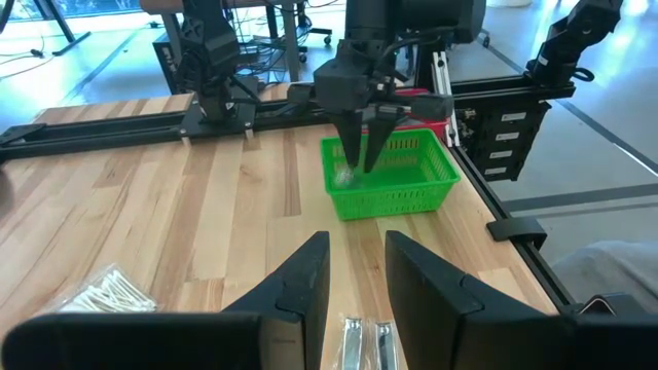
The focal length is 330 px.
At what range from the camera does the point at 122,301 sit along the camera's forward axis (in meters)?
0.33

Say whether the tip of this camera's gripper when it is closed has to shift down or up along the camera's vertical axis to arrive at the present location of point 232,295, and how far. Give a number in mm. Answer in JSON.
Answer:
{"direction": "down", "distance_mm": 91}

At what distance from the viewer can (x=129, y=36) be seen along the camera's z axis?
12.931ft

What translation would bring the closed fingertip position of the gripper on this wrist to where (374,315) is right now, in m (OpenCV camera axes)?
(0.031, 0.102, 0.208)

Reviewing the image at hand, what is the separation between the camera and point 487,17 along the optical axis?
3670 mm

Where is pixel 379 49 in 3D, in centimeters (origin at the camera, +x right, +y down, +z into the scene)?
(4.7, -13.4, 32.2)

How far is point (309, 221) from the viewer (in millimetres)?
415

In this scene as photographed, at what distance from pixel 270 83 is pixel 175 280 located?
1.614ft

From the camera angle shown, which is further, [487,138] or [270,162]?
[487,138]

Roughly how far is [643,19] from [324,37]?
131.45 inches

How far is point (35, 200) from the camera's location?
0.48m

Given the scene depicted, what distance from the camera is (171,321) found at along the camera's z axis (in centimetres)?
3.4

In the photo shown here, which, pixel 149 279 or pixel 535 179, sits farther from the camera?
pixel 535 179

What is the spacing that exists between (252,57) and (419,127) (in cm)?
245.5

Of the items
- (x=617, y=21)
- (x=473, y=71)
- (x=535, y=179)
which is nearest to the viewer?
(x=617, y=21)

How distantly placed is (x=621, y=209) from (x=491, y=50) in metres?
1.96

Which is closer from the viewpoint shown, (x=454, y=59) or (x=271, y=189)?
(x=271, y=189)

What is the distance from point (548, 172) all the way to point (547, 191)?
16.6 centimetres

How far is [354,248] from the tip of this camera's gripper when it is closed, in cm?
27.4

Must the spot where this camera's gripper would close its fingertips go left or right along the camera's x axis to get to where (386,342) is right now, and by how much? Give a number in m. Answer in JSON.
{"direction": "right", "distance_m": 0.039}

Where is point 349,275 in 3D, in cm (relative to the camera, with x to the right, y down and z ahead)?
(1.9, 9.3, 35.2)

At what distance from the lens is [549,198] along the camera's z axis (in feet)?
5.20

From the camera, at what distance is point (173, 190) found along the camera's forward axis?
47.4cm

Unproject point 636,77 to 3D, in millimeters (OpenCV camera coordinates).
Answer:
(2310, -836, 2493)

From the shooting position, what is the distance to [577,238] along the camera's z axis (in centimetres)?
140.0

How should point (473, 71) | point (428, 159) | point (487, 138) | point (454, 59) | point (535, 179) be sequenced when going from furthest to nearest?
point (454, 59) → point (473, 71) → point (535, 179) → point (487, 138) → point (428, 159)

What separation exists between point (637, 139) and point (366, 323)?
94.43 inches
